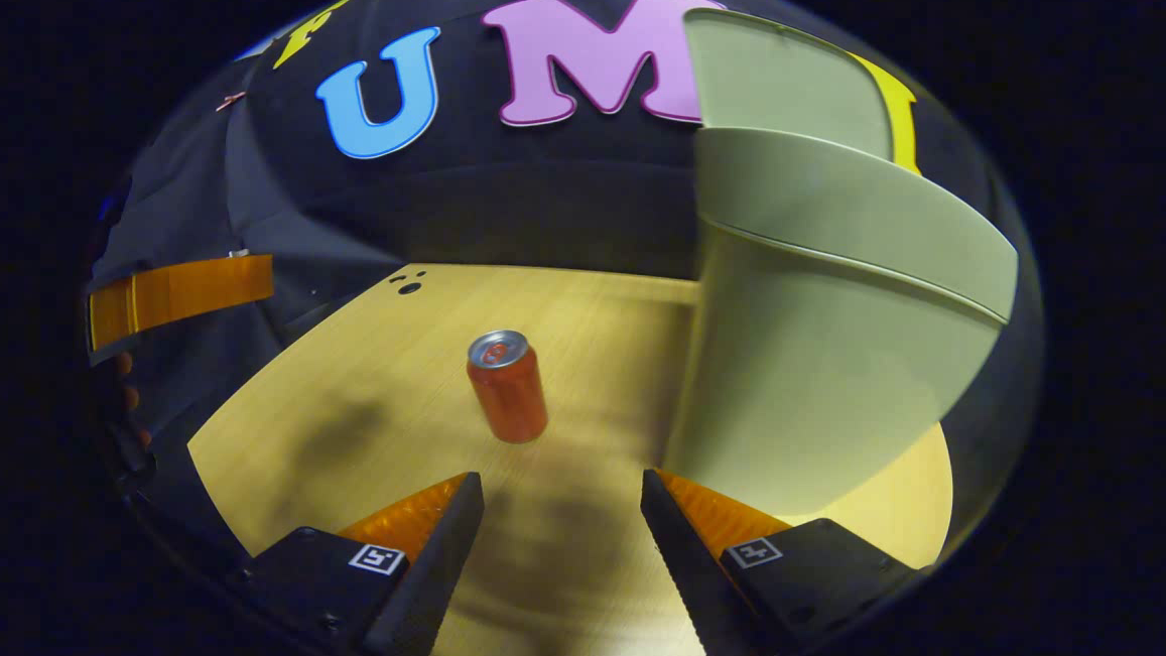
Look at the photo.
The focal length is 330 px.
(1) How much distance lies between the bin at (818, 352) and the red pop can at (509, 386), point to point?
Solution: approximately 22.1 cm
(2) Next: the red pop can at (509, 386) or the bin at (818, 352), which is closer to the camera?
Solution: the bin
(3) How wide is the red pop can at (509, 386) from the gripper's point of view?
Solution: approximately 5.9 cm
